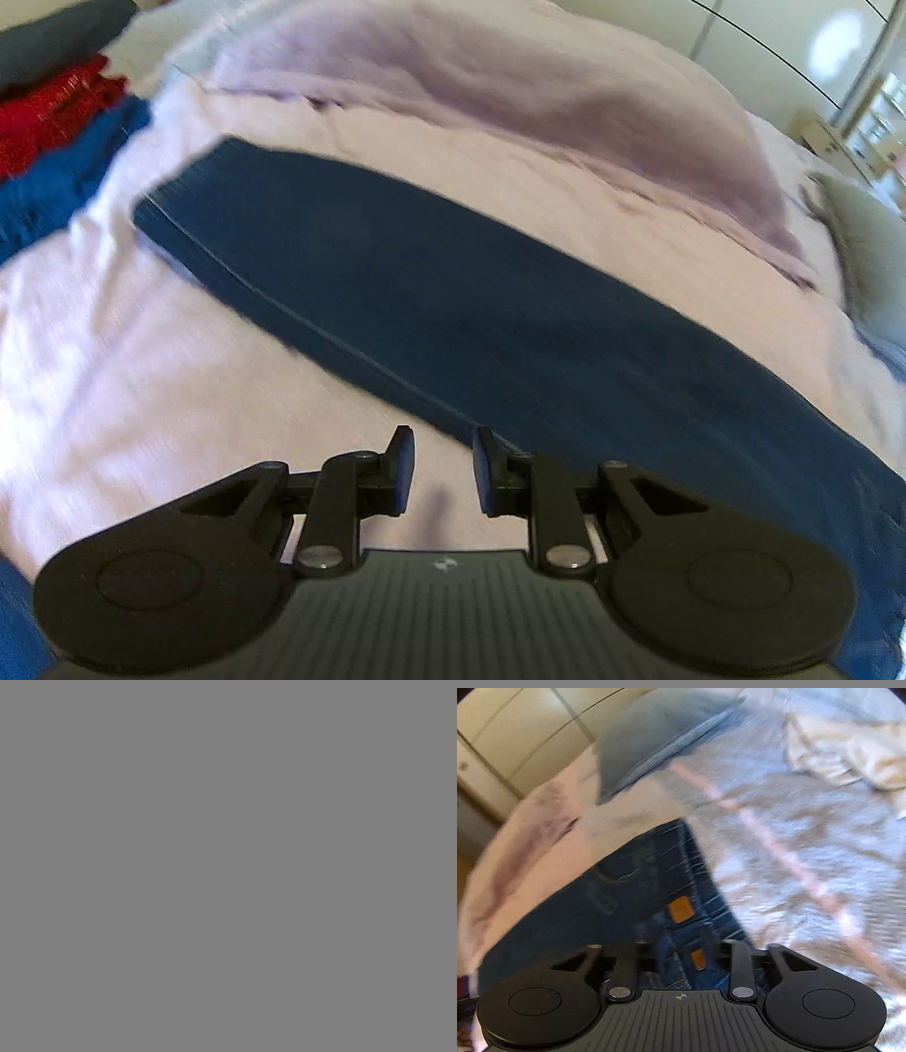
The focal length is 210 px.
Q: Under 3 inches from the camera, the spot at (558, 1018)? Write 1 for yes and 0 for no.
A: 1
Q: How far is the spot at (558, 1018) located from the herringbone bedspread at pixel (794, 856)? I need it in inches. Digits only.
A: 10.4
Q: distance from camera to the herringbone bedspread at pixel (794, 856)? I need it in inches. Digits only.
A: 9.0
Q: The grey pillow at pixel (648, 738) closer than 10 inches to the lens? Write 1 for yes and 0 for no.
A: 0
